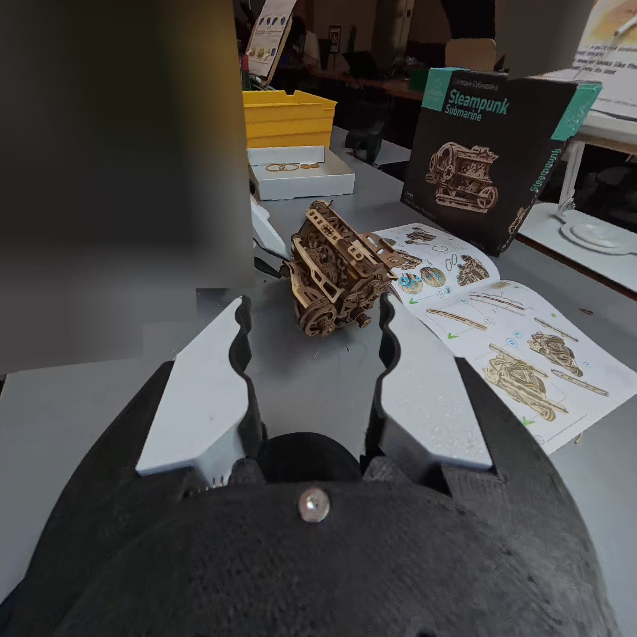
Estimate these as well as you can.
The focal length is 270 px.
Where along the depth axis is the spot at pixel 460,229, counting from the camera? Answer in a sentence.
Relative to the camera, the spot at pixel 460,229 sits at a depth of 37.6 centimetres.

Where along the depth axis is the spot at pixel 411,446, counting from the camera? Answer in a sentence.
Relative to the camera, the spot at pixel 411,446 sits at a depth of 6.5 centimetres.

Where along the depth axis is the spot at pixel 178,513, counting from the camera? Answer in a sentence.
Relative to the camera, the spot at pixel 178,513 sits at a depth of 4.9 centimetres.

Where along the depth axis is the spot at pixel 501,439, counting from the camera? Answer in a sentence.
Relative to the camera, the spot at pixel 501,439 sits at a depth of 6.5 centimetres.

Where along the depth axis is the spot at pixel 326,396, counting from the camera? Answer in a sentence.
Relative to the camera, the spot at pixel 326,396 sits at a depth of 20.6 centimetres.

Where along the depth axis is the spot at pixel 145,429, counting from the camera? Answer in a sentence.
Relative to the camera, the spot at pixel 145,429 sits at a depth of 6.8 centimetres.

